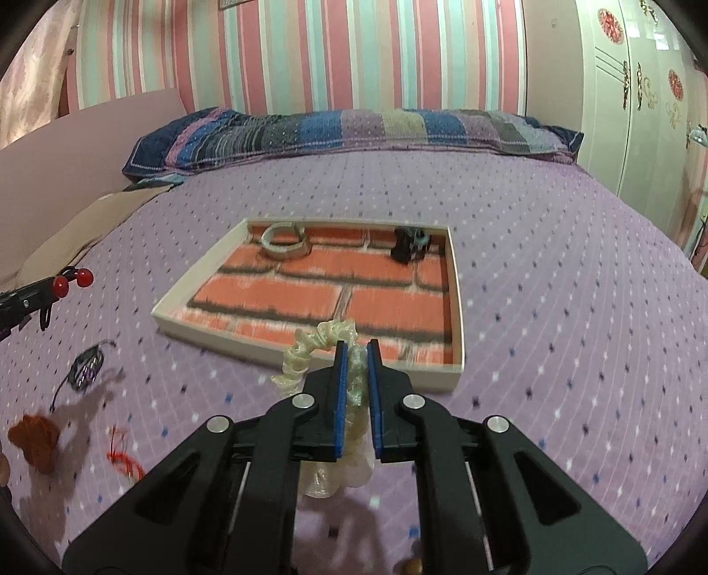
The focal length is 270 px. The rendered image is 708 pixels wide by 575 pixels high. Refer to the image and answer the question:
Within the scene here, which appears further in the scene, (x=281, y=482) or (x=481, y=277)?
(x=481, y=277)

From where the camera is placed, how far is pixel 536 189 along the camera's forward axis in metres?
0.604

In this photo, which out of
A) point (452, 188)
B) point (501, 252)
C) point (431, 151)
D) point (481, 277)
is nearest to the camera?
point (481, 277)

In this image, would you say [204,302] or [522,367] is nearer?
[522,367]

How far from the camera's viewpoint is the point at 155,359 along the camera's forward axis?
242mm

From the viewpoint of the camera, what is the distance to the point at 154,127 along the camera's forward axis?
1.079 metres

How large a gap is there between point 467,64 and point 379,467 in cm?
186.3

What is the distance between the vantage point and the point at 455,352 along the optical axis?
22.0 centimetres

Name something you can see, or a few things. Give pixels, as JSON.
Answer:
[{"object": "scrunchie", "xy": [318, 349]}]

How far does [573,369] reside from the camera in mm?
200

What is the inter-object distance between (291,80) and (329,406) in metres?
1.781

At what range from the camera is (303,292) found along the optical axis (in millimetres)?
325

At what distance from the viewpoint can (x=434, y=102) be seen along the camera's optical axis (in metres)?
1.338

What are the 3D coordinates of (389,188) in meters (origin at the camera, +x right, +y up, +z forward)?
(0.081, 0.209, 0.584)

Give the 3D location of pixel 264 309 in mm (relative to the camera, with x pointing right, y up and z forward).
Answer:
(-102, -33, 303)

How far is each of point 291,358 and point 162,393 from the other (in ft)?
0.623

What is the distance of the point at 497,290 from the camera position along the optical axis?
30.8 centimetres

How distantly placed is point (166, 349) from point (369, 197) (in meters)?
0.458
